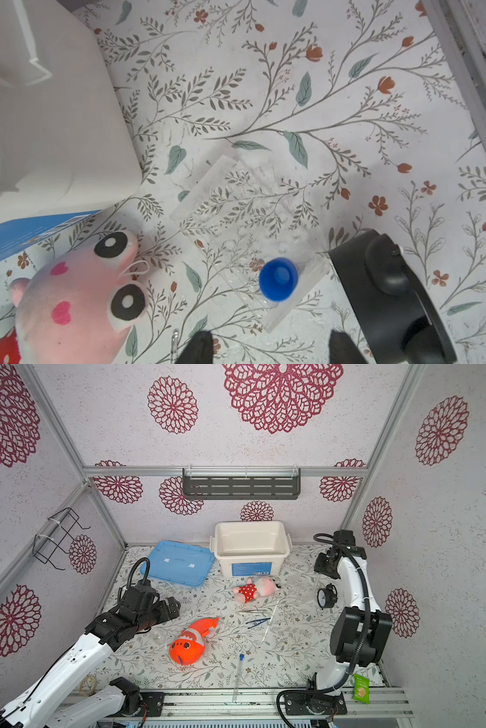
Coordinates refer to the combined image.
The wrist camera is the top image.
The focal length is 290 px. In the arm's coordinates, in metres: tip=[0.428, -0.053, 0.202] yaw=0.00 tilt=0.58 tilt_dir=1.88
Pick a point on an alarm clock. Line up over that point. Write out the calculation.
Alarm clock: pixel (391, 304)
Going straight down, the gripper lands at: (304, 258)
Gap right in the picture ~ 0.060 m
Gap up in the picture ~ -0.013 m
Picture right, in the arm's axes = (cos(yaw), sin(yaw)) = (cos(0.00), sin(0.00)) = (1.000, 0.000)
Picture up, in the arm's axes = (-sin(yaw), cos(yaw)) = (0.000, 1.000)
Move = gap right * picture right + gap up * picture up = 0.060 * (1.000, 0.000) + (-0.013) * (0.000, 1.000) = (0.060, -0.013) m
Target = tip + move = (0.428, -0.053) + (0.060, -0.013) = (0.488, -0.066) m
Distance to move = sqrt(0.060**2 + (-0.013)**2) = 0.061 m
Lined up before the move (within 0.02 m)? 0.061 >= 0.02, so no
